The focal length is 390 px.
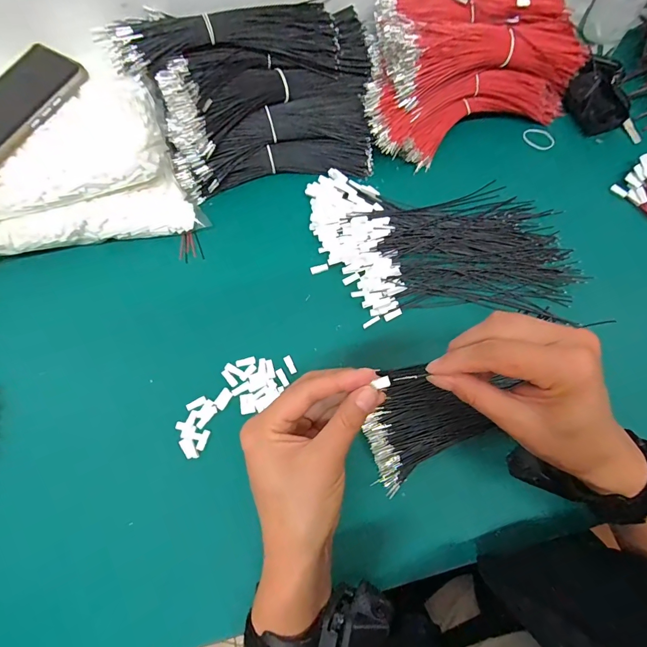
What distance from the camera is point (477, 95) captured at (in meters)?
0.47

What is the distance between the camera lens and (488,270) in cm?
42.4

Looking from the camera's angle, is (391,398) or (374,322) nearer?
(391,398)

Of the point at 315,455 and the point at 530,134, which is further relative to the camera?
the point at 530,134

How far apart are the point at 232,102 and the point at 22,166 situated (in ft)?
0.70

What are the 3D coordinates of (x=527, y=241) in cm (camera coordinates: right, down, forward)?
(24.0, -9.4, 43.2)

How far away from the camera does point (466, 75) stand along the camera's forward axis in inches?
17.76

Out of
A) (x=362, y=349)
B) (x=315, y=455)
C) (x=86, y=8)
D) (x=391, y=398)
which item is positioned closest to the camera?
(x=315, y=455)

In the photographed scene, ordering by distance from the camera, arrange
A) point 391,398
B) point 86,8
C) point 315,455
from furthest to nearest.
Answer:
point 86,8 > point 391,398 > point 315,455

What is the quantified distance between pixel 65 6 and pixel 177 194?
0.713 feet

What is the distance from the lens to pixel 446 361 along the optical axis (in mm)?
237

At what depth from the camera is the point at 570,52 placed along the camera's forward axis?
0.45 m

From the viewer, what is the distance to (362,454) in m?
0.37

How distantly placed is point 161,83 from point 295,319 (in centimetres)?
28.4

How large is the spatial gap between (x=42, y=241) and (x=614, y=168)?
0.68 metres

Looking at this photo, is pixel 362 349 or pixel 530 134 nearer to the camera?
pixel 362 349

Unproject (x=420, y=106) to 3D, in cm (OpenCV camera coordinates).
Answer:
(11.7, -25.0, 45.3)

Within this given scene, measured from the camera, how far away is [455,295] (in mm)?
417

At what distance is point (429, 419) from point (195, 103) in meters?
0.41

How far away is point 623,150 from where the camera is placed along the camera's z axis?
18.89 inches

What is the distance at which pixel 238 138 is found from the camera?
455mm

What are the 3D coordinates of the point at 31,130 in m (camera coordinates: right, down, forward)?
(-0.272, -0.180, 0.403)

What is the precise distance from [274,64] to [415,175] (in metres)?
0.20
